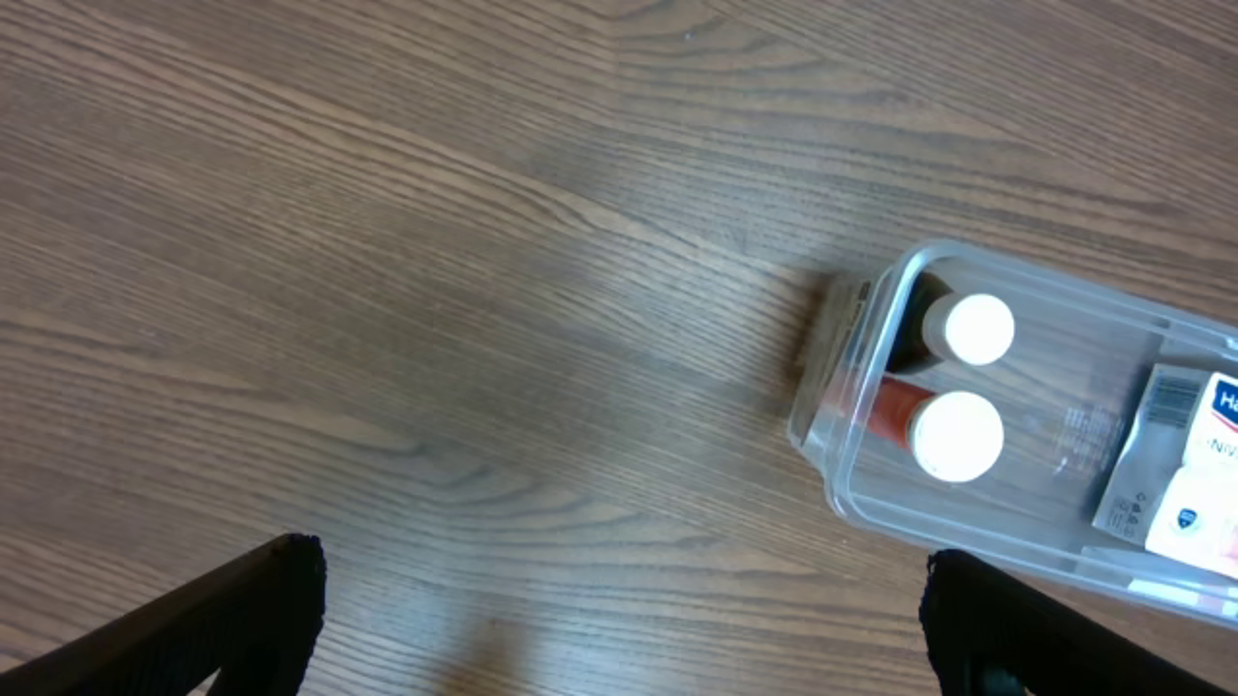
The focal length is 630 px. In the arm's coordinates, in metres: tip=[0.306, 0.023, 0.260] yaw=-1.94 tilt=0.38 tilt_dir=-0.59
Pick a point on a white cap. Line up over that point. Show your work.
White cap: pixel (956, 435)
Where the gripper would land: (580, 370)
Gap right in the picture ≈ 0.135 m
Gap up in the picture ≈ -0.008 m
Picture right, in the arm's axes = (cos(yaw), sin(yaw)) = (cos(-1.94), sin(-1.94)) = (-0.361, -0.933)
Picture up, in the arm's axes = (-sin(yaw), cos(yaw)) = (0.933, -0.361)
Move = gap right · picture right + gap up · picture up = 0.135 · (-0.361, -0.933) + (-0.008) · (0.933, -0.361) = (-0.056, -0.123) m
New position = tip + move = (0.306, 0.023) + (-0.056, -0.123) = (0.250, -0.100) m
Length of the move = √((-0.056)² + (-0.123)²) = 0.135 m
Already lined up (within 0.02 m)? 0.135 ≥ 0.02, so no
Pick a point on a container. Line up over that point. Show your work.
Container: pixel (1093, 335)
Where the gripper would land: (580, 370)
Gap right in the picture ≈ 0.315 m
Gap up in the picture ≈ 0.021 m
Picture right, in the arm's axes = (cos(yaw), sin(yaw)) = (cos(-1.94), sin(-1.94)) = (-0.361, -0.933)
Picture up, in the arm's axes = (-sin(yaw), cos(yaw)) = (0.933, -0.361)
Move = gap right · picture right + gap up · picture up = 0.315 · (-0.361, -0.933) + 0.021 · (0.933, -0.361) = (-0.094, -0.301) m
New position = tip + move = (0.306, 0.023) + (-0.094, -0.301) = (0.212, -0.278) m
Length of the move = √((-0.094)² + (-0.301)²) = 0.315 m
Already lined up (within 0.02 m)? 0.315 ≥ 0.02, so no
